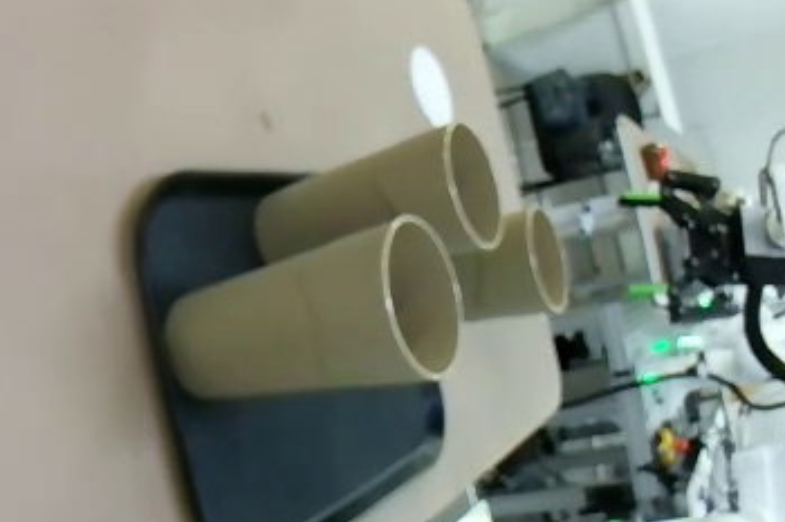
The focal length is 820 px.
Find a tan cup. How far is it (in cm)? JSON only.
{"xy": [353, 312], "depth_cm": 39.2}
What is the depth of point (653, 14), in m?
3.91
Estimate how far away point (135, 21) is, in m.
0.50
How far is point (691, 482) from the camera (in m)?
2.37
